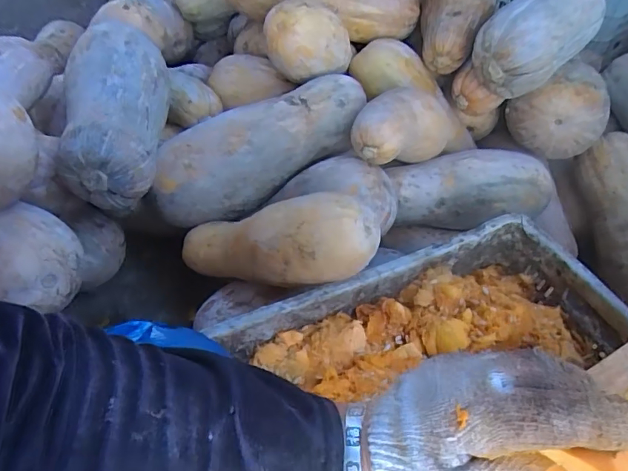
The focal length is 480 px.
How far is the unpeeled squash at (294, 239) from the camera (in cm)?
68.1
